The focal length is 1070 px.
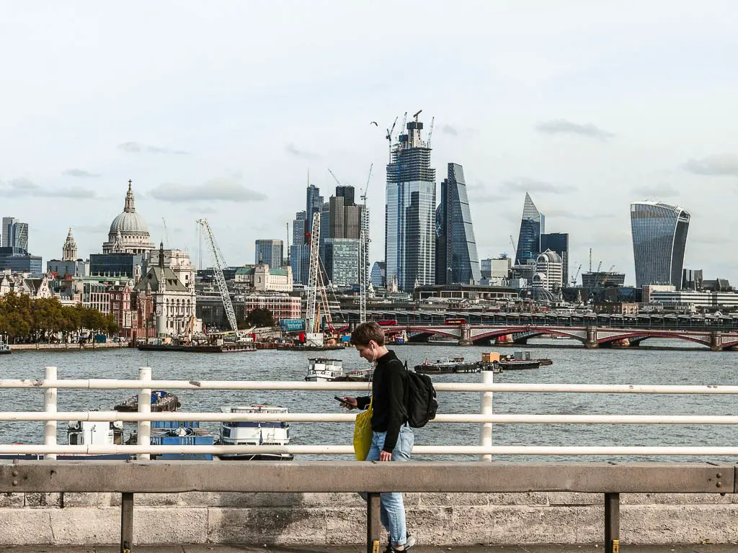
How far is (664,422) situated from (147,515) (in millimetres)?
3647

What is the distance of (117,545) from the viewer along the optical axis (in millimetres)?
7180

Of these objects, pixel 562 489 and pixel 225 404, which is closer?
pixel 562 489

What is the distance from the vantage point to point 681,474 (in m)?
7.09

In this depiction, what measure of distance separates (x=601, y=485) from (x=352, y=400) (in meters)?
1.74

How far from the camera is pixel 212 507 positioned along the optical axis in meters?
7.29

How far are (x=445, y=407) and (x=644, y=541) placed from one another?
40.2 metres

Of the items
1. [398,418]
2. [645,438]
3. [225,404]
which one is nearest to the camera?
[398,418]

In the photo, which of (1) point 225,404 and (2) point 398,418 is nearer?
(2) point 398,418

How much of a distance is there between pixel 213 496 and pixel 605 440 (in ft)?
95.1

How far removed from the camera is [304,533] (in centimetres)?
738

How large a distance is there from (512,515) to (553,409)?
3928cm

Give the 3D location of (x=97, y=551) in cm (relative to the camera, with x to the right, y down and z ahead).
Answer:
(-178, 181, 704)

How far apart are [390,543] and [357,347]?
131 cm

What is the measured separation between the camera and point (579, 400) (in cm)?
5103

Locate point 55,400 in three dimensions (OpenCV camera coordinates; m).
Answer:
(-2.17, 0.86, 7.41)

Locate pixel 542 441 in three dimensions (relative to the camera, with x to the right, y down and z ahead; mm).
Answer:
(5377, 5131, 33250)

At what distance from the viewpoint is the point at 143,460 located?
7.19 meters

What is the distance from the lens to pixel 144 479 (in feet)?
22.0

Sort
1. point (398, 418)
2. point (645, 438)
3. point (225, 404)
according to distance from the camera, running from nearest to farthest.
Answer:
point (398, 418)
point (645, 438)
point (225, 404)

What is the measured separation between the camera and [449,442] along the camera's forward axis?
34.6 m

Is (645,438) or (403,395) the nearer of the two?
(403,395)

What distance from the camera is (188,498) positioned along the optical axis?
7293mm
